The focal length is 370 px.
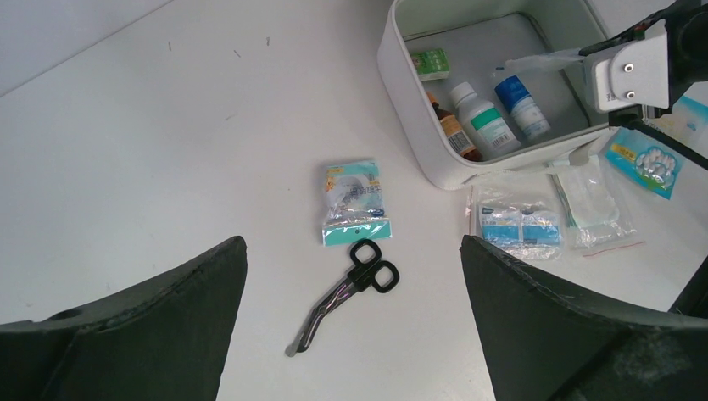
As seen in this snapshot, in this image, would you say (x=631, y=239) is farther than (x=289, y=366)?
Yes

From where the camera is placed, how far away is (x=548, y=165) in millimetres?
447

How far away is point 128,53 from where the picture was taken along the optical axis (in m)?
0.442

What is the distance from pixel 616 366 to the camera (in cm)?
6.0

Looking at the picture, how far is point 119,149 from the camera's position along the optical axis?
1.346 ft

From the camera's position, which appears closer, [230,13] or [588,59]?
[588,59]

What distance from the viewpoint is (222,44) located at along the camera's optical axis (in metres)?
0.459

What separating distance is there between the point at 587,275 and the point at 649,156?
0.186 meters

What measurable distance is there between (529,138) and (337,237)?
257 mm

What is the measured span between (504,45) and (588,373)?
51.8 cm

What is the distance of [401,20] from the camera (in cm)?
44.2

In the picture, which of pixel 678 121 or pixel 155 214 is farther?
pixel 678 121

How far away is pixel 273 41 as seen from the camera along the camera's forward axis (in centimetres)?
46.8

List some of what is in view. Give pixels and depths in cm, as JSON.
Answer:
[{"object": "small green box", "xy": [431, 64], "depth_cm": 44.9}, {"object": "brown bottle", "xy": [449, 131], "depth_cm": 40.3}]

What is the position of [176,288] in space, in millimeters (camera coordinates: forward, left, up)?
(93, 45, -23)

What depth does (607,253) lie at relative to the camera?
0.436m

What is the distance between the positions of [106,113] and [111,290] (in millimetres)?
201

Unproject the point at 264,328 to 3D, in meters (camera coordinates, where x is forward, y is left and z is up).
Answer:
(0.377, 0.092, -0.132)
